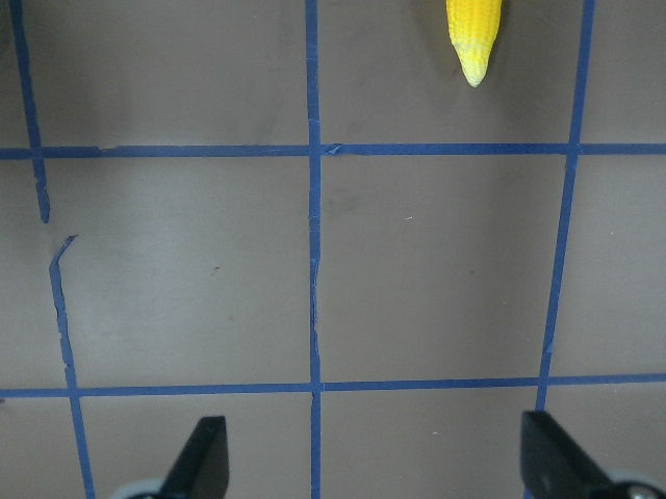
1. distance camera the corn
If it isn't there, say N/A.
approximately 37 cm
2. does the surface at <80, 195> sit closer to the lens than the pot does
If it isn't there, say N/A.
N/A
3. Would the surface at <335, 18> be more than 73 cm from the camera in this shot?
no
4. Can you tell how far the surface at <427, 345> is from the camera?
approximately 49 cm
